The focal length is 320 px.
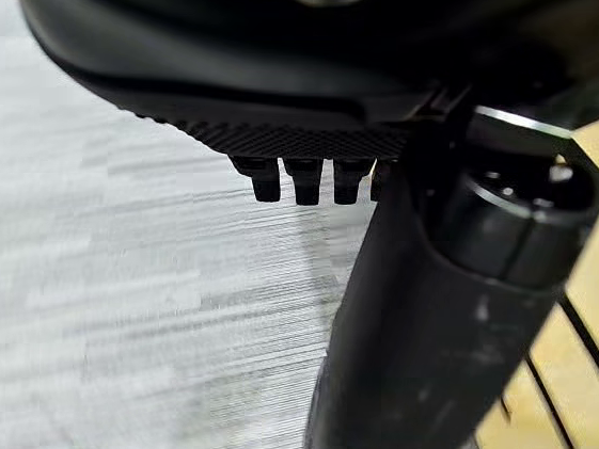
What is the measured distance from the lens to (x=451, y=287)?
54 millimetres

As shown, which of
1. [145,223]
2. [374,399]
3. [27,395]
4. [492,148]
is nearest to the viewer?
[492,148]

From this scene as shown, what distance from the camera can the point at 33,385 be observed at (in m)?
0.579

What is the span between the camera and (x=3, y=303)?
67.6cm

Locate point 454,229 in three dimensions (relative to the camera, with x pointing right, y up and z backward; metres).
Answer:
(0.026, -0.001, -0.051)

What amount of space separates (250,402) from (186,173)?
0.581 meters

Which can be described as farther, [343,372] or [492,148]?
[343,372]

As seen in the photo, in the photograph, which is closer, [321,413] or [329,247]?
[321,413]

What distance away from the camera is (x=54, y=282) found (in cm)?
69.8

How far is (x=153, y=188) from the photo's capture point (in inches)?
33.28

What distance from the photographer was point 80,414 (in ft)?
1.788

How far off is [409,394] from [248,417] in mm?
543

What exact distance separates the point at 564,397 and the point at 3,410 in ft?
2.621

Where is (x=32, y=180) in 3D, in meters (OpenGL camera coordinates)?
(-0.669, 0.108, -0.882)

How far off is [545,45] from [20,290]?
889 millimetres

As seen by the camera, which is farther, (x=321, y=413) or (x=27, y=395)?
(x=27, y=395)

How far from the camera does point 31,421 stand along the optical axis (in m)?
0.545

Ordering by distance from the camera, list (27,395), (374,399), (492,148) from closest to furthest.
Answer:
(492,148) < (374,399) < (27,395)

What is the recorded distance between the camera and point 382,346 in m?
0.066

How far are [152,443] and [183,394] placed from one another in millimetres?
76

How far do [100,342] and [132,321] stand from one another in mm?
60

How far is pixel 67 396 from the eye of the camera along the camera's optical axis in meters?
0.564

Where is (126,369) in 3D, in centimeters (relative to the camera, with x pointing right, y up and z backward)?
(-29.9, -25.4, -58.3)
